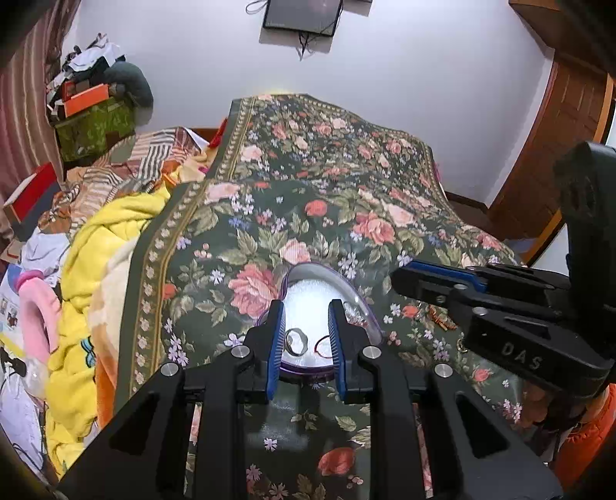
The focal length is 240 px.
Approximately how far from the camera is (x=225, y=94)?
3.887 ft

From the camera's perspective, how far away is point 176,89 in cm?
108.1

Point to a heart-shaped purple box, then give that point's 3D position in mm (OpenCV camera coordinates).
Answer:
(368, 314), at (51, 57, 195)

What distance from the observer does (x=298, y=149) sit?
598 millimetres

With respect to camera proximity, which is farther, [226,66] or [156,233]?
[226,66]

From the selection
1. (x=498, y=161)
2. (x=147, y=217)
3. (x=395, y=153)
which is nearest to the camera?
(x=147, y=217)

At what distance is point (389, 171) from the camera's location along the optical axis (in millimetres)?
665

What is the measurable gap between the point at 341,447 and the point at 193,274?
19.8 cm

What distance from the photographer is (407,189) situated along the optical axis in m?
0.666

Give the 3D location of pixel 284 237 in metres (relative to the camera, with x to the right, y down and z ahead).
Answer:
(-0.028, -0.012, 0.270)

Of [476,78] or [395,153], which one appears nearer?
[395,153]

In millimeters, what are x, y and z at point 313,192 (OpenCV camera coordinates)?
(7, -76, 320)

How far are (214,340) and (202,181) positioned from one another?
255mm

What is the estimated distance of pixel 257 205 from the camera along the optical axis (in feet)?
0.973

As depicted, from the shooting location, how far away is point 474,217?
1832 millimetres

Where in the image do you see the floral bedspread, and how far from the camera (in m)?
(327,215), 0.291 m

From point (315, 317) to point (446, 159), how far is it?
198.7cm

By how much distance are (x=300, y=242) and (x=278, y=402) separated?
0.172 m

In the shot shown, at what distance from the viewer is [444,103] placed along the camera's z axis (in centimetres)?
126.6
